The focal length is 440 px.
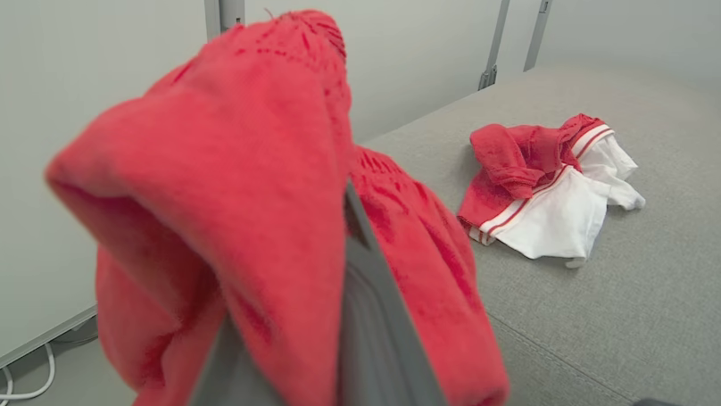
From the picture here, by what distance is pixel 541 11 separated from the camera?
1444 mm

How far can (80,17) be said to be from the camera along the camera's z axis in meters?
0.502

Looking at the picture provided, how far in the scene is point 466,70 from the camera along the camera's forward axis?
1.460m

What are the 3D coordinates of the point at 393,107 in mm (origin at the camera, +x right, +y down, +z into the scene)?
(93, -264, 1192)

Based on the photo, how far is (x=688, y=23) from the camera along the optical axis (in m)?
1.167

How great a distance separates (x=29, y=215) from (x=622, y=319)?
70.2cm

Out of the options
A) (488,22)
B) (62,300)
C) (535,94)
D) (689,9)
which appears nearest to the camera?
(62,300)

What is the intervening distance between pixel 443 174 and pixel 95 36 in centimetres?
49.5

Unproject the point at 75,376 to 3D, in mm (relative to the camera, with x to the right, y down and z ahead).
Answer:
(-457, 280, 691)

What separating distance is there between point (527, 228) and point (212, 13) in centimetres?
54.8

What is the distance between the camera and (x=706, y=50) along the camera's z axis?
3.829 feet

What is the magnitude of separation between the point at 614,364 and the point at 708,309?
11.9 centimetres

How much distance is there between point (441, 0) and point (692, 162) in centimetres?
74.2

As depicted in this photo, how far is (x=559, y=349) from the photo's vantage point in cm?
40.1

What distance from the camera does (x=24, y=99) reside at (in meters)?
0.493

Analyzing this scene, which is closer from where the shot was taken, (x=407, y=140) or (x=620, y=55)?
(x=407, y=140)

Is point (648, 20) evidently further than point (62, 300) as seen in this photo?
Yes

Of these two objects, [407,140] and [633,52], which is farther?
[633,52]

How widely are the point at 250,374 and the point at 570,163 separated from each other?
1.792 feet

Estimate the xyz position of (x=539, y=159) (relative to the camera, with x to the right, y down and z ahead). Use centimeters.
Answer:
(20.0, -5.0, 50.2)

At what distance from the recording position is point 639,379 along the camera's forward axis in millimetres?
377

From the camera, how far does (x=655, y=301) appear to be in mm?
426

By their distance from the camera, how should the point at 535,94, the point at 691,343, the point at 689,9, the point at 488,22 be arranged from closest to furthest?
1. the point at 691,343
2. the point at 535,94
3. the point at 689,9
4. the point at 488,22
